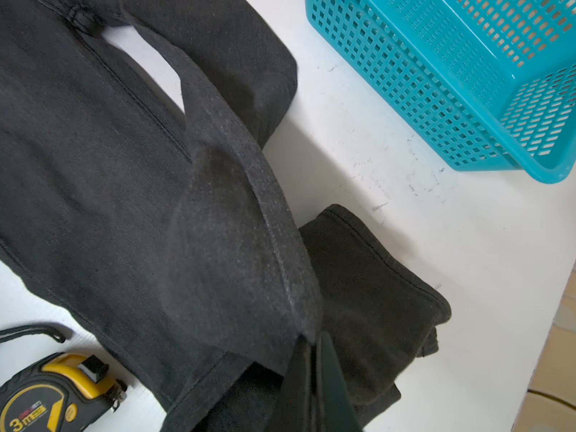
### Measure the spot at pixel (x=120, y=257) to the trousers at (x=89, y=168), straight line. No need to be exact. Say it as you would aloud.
Three inches.

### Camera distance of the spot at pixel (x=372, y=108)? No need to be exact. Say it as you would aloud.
Twelve inches.

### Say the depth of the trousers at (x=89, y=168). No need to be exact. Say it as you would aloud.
Nine inches.

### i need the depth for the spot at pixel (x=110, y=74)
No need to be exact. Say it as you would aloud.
Nine inches.

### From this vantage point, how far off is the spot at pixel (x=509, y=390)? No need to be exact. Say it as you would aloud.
Eleven inches.

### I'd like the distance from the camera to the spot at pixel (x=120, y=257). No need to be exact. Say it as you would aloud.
Nine inches.

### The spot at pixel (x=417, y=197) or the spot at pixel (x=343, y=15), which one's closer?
The spot at pixel (x=343, y=15).

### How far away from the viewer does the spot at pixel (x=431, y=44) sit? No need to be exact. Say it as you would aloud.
Thirteen inches.

